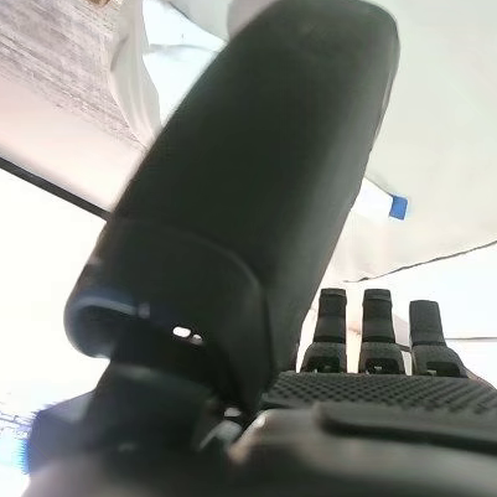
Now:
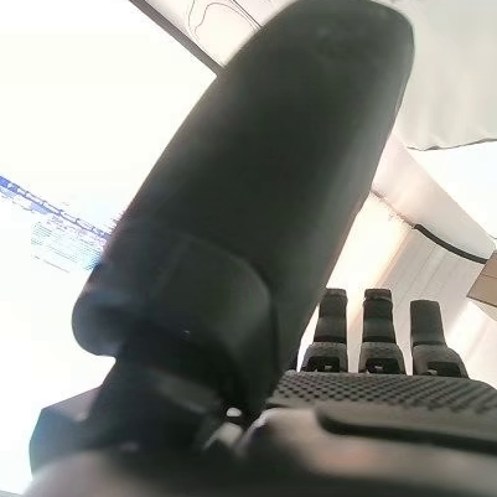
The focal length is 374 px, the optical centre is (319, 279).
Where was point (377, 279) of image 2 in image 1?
hidden
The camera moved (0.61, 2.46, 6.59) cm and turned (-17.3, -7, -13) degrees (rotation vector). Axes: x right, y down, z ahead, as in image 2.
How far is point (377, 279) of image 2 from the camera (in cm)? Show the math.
Same point in image 1: hidden, so can't triangulate
Depth ~ 336.8 cm
